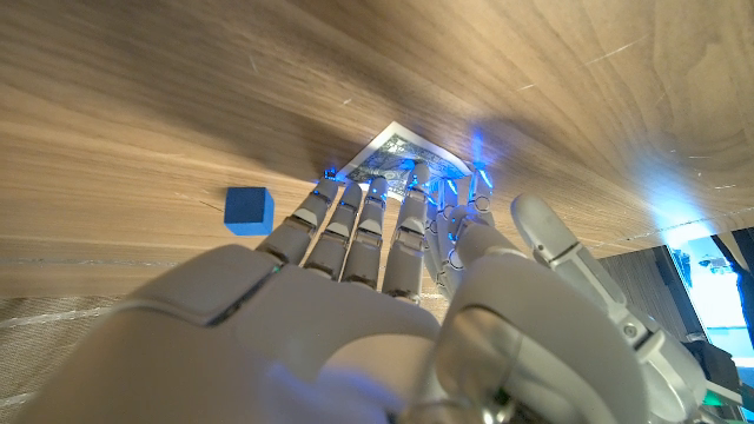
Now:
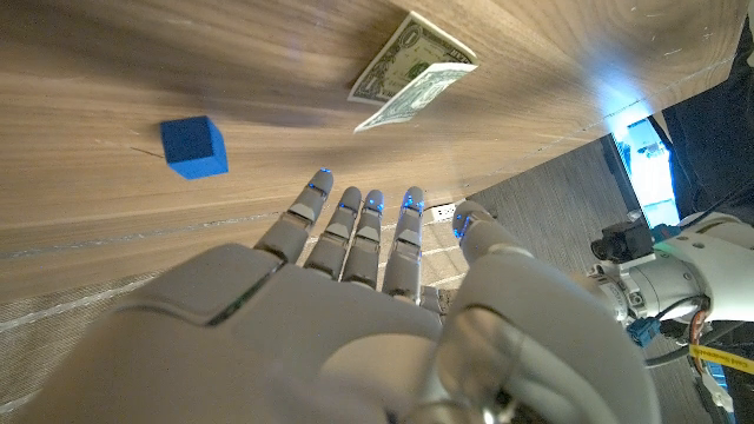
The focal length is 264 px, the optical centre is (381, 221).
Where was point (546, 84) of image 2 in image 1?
[583, 198]
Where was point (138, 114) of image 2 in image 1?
[212, 180]
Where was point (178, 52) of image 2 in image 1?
[257, 145]
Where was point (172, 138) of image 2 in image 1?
[234, 200]
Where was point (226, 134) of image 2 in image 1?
[277, 202]
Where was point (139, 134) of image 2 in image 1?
[209, 193]
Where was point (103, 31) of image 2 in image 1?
[207, 129]
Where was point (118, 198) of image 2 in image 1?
[176, 234]
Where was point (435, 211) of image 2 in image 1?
hidden
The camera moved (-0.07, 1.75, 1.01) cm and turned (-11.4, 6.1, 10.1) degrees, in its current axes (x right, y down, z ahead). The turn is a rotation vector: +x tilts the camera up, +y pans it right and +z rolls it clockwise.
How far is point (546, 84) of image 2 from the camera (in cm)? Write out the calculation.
Match in image 1: (583, 198)
Lens distortion: small, but non-square pixels can throw off triangulation
Depth by eye ≈ 25.0 cm
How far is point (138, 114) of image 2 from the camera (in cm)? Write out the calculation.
Match in image 1: (212, 180)
Lens distortion: small, but non-square pixels can throw off triangulation
Depth by eye ≈ 13.9 cm
